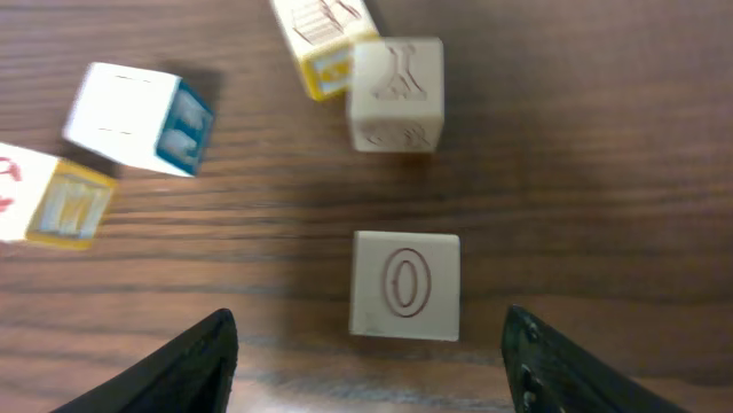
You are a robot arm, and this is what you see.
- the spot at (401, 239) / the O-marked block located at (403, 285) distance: 1.3 centimetres
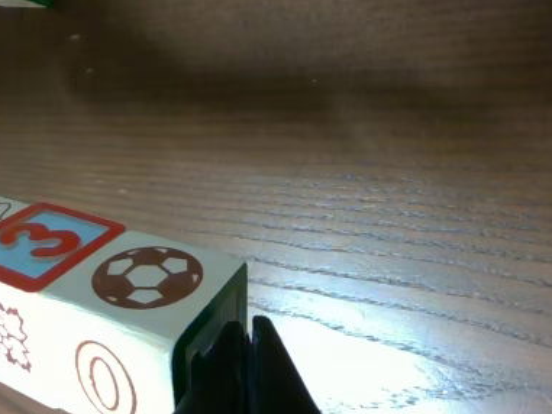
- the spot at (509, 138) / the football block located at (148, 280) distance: 12.3 centimetres
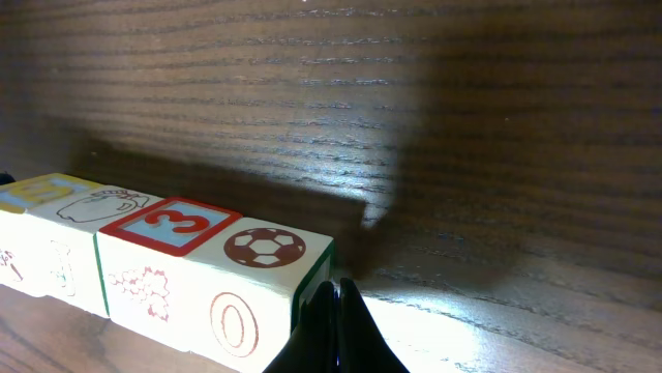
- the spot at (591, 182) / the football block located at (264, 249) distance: 7.8 centimetres
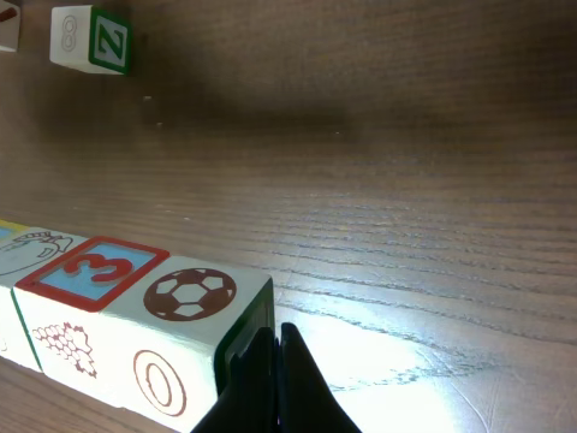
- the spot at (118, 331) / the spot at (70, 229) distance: 20.2 centimetres
